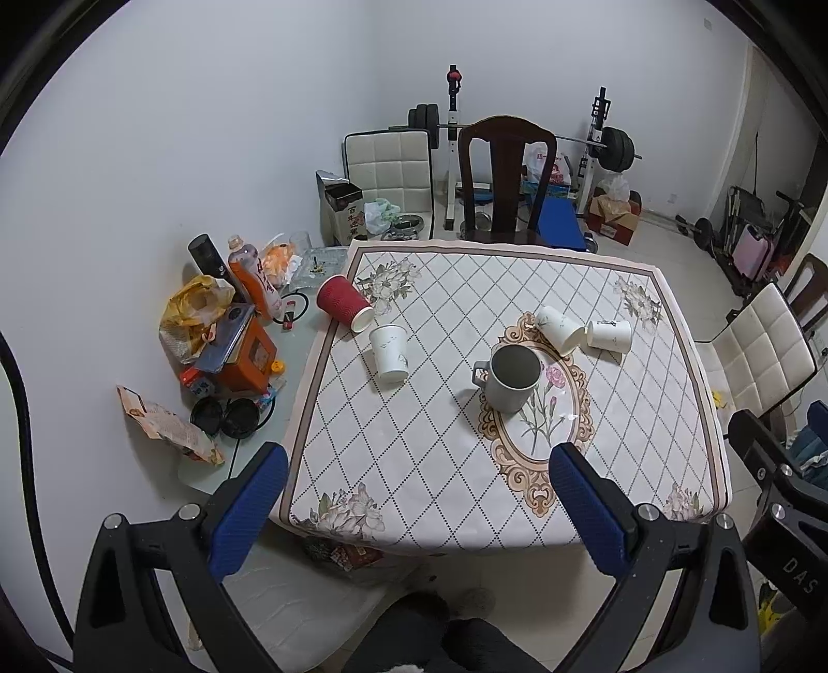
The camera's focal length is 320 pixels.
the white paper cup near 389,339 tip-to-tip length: 103 mm.
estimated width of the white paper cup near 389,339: 55 mm.
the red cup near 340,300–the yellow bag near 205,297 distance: 284 mm.
